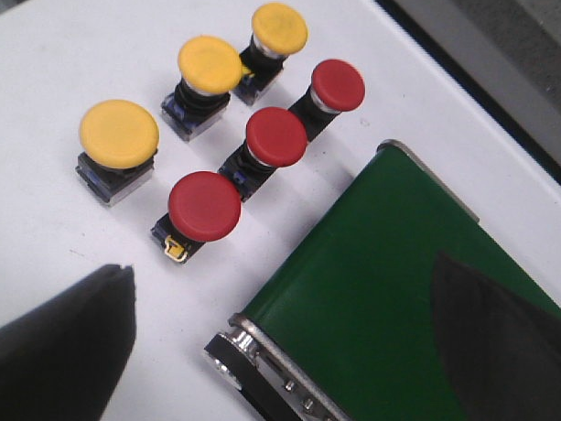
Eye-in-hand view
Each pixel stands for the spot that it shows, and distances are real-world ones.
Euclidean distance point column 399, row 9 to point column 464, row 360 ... 0.399 m
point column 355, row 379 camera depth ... 0.245 m
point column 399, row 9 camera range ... 0.425 m
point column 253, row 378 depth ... 0.231 m
